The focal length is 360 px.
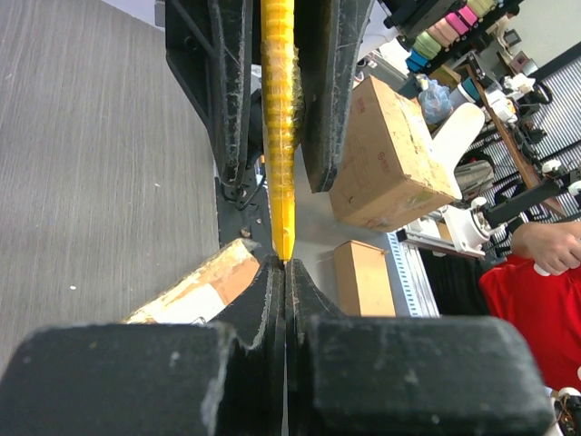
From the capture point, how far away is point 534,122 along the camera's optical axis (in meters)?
3.17

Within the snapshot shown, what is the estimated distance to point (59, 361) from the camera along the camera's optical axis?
31mm

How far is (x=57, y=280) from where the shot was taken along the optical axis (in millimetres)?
390

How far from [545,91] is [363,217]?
363.2 cm

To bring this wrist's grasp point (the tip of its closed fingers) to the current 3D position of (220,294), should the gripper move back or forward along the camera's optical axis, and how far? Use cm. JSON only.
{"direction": "forward", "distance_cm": 27.2}

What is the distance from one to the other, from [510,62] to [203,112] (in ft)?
15.64

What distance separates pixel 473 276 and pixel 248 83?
1.19 meters

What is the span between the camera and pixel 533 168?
2.49m

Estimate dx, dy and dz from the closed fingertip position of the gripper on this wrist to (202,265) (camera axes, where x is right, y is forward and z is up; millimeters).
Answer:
(-104, 282, -37)

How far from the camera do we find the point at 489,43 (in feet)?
13.37

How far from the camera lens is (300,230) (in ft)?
2.22

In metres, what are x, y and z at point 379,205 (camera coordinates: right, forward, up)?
(0.176, 0.711, 0.028)

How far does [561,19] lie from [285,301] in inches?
191.13

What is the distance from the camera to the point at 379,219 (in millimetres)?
773

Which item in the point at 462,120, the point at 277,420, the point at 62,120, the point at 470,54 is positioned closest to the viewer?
the point at 277,420

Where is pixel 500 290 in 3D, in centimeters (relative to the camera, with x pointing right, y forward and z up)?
(60.8, 102.6, -20.4)

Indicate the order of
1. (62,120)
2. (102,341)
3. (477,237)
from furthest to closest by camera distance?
(477,237)
(62,120)
(102,341)

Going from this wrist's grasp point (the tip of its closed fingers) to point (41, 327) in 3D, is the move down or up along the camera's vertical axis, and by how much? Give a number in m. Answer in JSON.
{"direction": "down", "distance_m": 0.092}

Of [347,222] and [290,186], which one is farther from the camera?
[347,222]

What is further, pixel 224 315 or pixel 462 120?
pixel 462 120

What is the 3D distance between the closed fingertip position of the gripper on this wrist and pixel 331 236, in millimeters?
584

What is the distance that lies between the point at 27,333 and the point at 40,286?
4.9 cm

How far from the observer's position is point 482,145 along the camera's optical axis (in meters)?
3.73

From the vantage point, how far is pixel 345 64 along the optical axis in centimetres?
10.5

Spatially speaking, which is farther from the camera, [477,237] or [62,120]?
[477,237]

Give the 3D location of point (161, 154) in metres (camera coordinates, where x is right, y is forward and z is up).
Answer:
(-0.202, 0.551, 0.101)

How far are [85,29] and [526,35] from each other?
15.240ft
